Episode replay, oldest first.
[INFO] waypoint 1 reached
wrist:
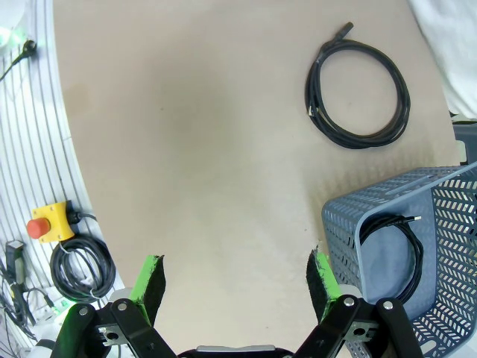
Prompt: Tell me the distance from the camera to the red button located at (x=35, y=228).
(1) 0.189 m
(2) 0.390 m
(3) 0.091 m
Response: (2) 0.390 m

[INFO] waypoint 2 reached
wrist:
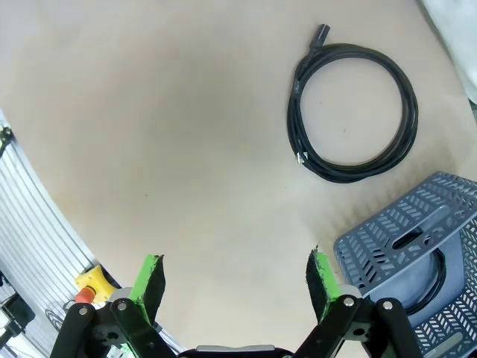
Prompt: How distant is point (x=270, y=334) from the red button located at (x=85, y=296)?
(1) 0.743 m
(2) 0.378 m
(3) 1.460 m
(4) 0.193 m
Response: (2) 0.378 m

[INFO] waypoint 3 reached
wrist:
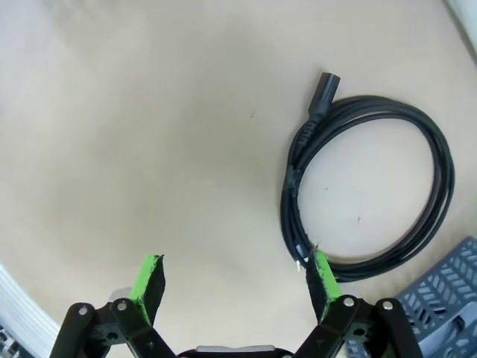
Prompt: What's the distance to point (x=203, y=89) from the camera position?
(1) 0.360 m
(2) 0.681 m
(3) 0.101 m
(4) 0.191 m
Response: (4) 0.191 m

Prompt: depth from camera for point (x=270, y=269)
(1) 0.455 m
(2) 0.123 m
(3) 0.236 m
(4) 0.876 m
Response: (3) 0.236 m

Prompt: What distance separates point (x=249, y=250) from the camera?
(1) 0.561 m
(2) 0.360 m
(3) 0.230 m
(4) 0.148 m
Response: (3) 0.230 m

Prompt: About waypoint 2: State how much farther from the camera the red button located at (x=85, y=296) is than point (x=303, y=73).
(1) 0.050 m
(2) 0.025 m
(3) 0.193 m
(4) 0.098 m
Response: (3) 0.193 m

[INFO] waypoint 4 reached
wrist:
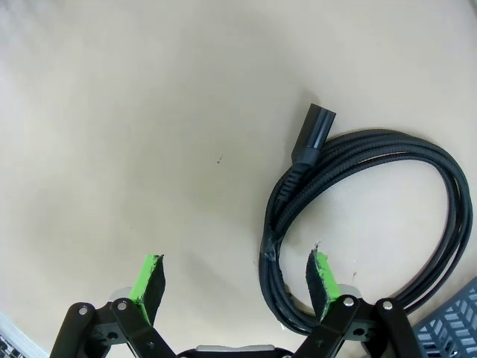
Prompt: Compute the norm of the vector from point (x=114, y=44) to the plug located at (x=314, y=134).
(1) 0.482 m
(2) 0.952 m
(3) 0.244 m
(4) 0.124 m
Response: (4) 0.124 m

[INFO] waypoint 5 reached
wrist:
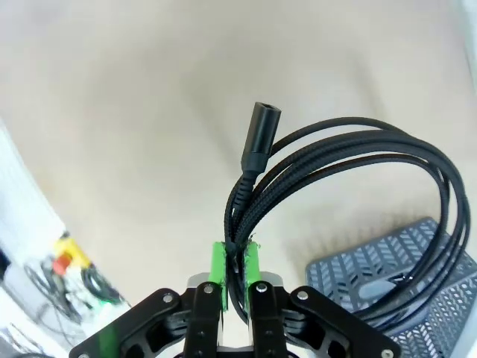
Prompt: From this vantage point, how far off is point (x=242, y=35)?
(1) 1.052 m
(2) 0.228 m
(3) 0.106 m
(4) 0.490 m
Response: (2) 0.228 m

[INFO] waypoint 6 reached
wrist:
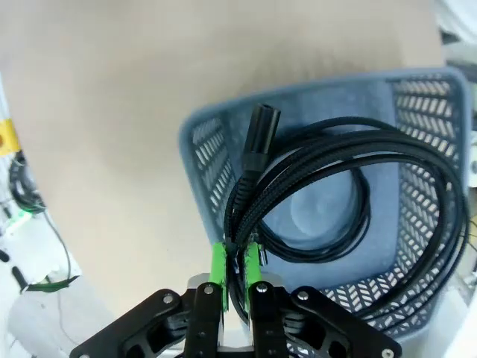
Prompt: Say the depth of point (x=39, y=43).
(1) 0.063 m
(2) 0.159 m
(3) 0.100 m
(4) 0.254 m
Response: (4) 0.254 m

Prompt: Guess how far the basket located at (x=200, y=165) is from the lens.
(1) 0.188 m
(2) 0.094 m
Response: (1) 0.188 m

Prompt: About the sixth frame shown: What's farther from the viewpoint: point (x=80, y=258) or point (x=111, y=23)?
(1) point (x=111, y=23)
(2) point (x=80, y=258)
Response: (2) point (x=80, y=258)

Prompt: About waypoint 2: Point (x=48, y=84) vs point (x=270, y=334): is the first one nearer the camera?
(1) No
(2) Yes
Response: (2) Yes

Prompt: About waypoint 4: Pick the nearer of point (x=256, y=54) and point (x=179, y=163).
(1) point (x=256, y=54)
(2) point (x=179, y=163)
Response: (1) point (x=256, y=54)

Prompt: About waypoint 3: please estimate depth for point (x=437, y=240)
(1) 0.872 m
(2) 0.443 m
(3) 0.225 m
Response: (3) 0.225 m

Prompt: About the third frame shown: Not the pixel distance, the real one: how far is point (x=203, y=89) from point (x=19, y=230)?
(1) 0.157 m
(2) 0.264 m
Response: (2) 0.264 m

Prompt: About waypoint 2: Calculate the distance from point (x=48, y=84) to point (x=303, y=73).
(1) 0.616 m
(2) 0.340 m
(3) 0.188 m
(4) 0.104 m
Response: (2) 0.340 m

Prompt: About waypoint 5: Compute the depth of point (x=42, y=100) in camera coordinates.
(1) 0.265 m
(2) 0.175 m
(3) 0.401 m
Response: (1) 0.265 m

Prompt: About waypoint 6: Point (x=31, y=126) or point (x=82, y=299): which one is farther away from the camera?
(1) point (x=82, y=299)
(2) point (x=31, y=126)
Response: (1) point (x=82, y=299)

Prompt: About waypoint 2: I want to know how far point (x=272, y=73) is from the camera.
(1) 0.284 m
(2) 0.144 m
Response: (1) 0.284 m

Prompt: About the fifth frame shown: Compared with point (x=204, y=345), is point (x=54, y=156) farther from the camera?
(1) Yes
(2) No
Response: (1) Yes

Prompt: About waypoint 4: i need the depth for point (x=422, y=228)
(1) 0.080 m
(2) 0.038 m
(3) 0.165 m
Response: (3) 0.165 m

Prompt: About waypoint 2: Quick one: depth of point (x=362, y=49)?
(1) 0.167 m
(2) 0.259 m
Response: (2) 0.259 m

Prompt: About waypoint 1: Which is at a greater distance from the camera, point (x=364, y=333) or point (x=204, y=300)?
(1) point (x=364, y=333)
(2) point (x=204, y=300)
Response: (2) point (x=204, y=300)

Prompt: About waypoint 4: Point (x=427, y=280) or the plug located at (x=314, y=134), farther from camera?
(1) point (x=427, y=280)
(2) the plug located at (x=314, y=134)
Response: (1) point (x=427, y=280)

